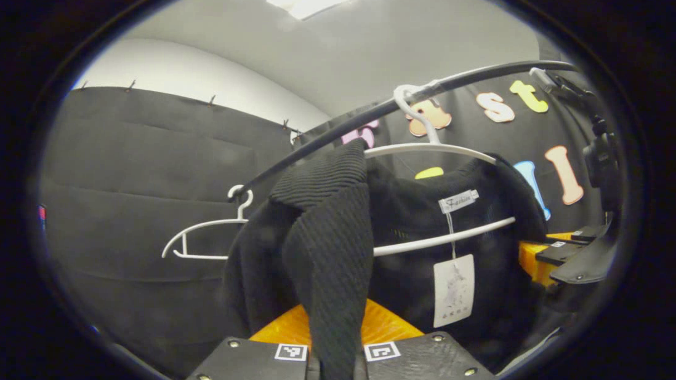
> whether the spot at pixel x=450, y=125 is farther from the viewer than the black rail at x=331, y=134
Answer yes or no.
yes
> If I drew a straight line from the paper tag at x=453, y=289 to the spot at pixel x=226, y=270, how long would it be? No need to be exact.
approximately 0.23 m
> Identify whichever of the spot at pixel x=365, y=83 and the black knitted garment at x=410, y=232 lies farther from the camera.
the spot at pixel x=365, y=83
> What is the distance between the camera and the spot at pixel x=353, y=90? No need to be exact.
approximately 2.60 m
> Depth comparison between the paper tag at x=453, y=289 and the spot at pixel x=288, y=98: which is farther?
the spot at pixel x=288, y=98
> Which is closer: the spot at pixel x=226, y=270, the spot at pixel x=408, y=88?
the spot at pixel x=226, y=270
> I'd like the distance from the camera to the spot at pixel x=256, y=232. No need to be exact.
approximately 0.13 m
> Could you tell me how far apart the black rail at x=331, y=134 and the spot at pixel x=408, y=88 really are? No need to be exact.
approximately 0.14 m
